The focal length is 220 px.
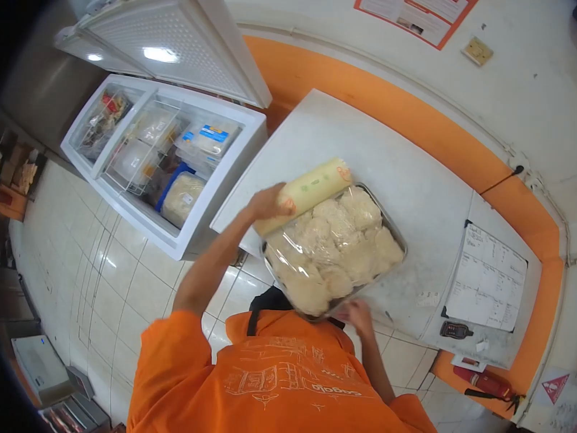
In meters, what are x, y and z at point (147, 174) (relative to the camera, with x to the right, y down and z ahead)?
(-0.745, -0.215, 0.975)

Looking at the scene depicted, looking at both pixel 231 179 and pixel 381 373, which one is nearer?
pixel 381 373

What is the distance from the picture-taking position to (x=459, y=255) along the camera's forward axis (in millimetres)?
649

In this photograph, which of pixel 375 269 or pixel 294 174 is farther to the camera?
pixel 294 174

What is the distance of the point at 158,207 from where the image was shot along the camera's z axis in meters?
1.117

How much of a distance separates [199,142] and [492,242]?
1.359 metres

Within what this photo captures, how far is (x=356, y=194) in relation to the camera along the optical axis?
625 mm

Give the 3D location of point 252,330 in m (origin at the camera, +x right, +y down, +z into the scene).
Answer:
(-0.096, 0.279, 0.492)

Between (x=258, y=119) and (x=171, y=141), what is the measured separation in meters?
0.533

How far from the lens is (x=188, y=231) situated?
2.427 ft

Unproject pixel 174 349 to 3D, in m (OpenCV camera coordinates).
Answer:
(-0.171, 0.187, 0.244)

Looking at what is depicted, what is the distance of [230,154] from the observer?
32.17 inches

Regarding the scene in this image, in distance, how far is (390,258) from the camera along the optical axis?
0.603m

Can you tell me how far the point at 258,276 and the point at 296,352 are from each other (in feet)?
3.831

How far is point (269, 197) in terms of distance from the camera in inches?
22.79

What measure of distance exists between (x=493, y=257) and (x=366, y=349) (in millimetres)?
745

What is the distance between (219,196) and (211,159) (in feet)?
0.851

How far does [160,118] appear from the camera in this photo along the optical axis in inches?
37.04

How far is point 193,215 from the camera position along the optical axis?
29.96 inches

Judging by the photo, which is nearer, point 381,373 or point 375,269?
point 381,373

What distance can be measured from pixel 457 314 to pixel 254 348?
2.456 feet
